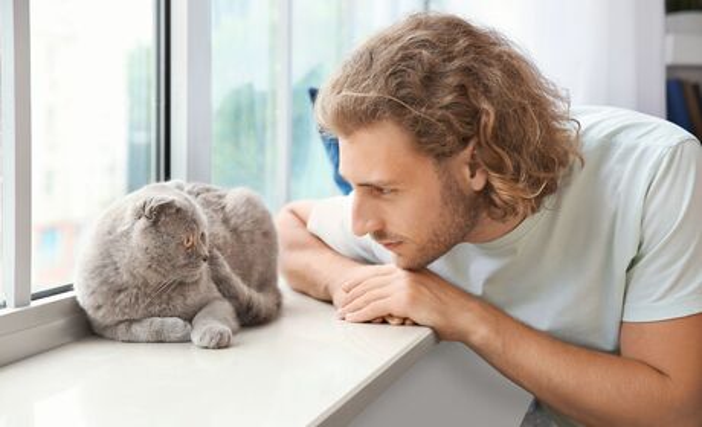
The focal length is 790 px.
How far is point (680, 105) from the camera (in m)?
2.209
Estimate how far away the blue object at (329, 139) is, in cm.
153.4
